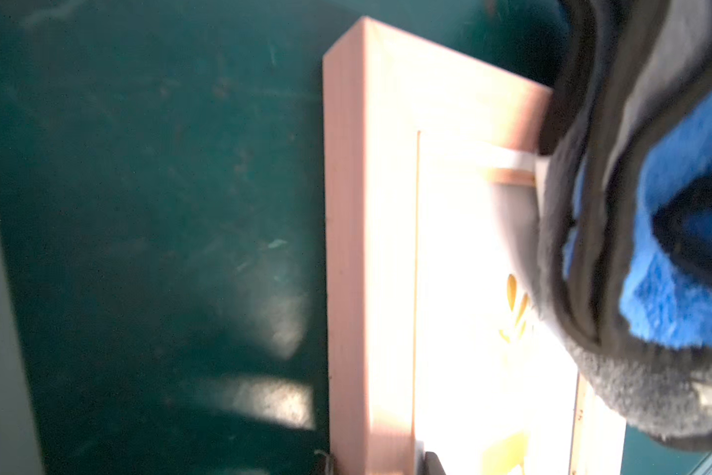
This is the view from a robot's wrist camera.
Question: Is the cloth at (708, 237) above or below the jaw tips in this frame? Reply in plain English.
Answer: The cloth at (708, 237) appears above the jaw tips in the frame.

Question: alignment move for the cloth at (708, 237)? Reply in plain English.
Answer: Depth aside, aligning with the cloth at (708, 237) needs a move of 97 millimeters right and 49 millimeters up.

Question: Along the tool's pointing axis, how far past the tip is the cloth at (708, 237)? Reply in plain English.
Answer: Measured along the approach axis, the fingertips are short of the cloth at (708, 237) by 26 millimeters.

